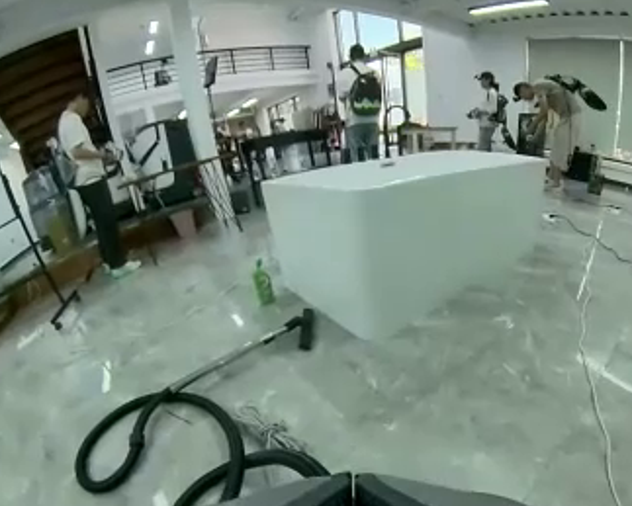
From the lens, the large white block at x=406, y=235 is about 40.2 inches away.
The z-distance from the camera to the surface at x=494, y=286 is 52.8 inches.
In this image, the depth of the surface at x=568, y=501 is roughly 15.0 inches.
In terms of distance to the camera, between the surface at x=447, y=348 and the surface at x=523, y=385 the larger belongs to the surface at x=447, y=348.
The surface at x=233, y=489 appears at a camera distance of 21.1 inches.
Of the pair the surface at x=488, y=299 and the surface at x=319, y=186, the one farther out is the surface at x=488, y=299.
